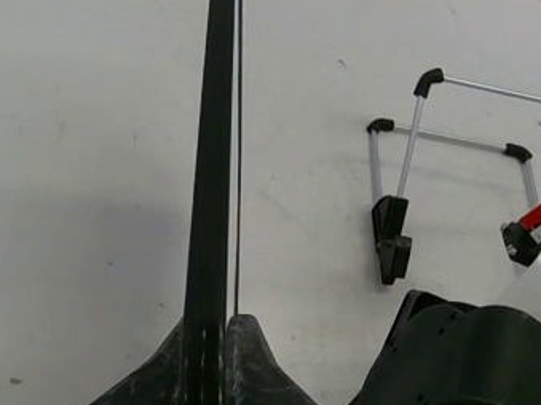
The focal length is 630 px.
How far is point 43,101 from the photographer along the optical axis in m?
0.505

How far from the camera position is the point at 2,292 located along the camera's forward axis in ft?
1.333

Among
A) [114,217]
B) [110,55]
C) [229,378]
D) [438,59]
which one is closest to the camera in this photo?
[229,378]

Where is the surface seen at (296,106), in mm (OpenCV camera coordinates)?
(22, -85, 568)

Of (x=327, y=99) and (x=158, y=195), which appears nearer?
(x=158, y=195)

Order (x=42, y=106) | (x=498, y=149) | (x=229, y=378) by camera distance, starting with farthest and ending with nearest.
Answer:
(x=498, y=149), (x=42, y=106), (x=229, y=378)

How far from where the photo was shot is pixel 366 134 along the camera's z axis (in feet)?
1.866

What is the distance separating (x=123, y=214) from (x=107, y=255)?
3.7cm

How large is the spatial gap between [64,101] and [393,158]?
282 mm

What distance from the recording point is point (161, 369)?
0.338ft

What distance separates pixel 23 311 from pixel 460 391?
312 millimetres

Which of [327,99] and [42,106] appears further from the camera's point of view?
[327,99]

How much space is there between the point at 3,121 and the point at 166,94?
134 millimetres

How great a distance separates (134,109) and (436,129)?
27.5 cm

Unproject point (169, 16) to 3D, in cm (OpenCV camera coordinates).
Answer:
(-9.4, -17.2, 59.6)

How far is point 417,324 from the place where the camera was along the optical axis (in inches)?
8.88

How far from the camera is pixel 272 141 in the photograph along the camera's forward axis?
0.539m

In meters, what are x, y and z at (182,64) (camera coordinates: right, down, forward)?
(-0.078, -0.121, 0.564)

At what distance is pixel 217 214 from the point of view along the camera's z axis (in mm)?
104

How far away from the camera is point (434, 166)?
566 mm

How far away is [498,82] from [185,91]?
0.325 metres

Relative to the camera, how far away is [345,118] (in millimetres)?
575

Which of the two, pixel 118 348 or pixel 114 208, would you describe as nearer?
pixel 118 348
